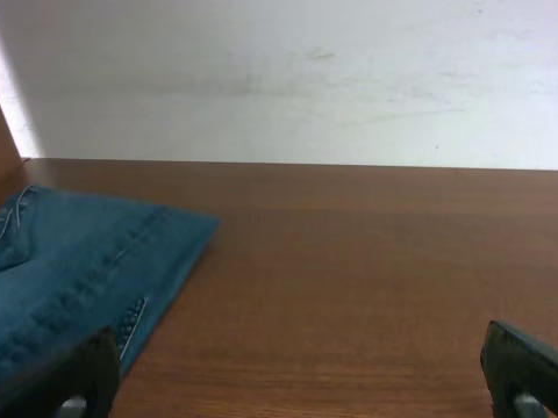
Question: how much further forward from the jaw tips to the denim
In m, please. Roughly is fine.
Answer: 0.20 meters

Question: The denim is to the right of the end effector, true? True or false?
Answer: false

